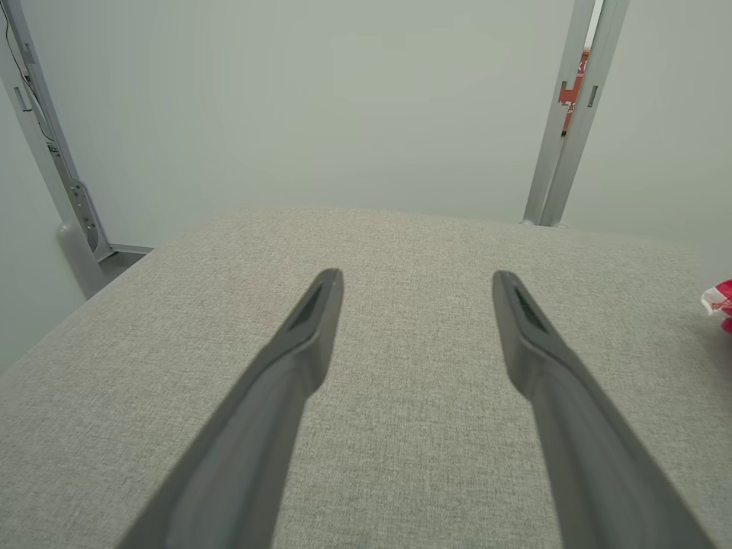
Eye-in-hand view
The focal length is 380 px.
Q1. What's the distance from my viewpoint to the grey post @ (556,123), in inches? Digits only.
A1. 24.5

Q2. How far back from the lens is the surface at (187,200), in inches? Digits only.
A2. 33.8

Q3. how far is it the surface at (691,420) to the grey post @ (556,123)
[inches] Digits only.
A3. 22.5

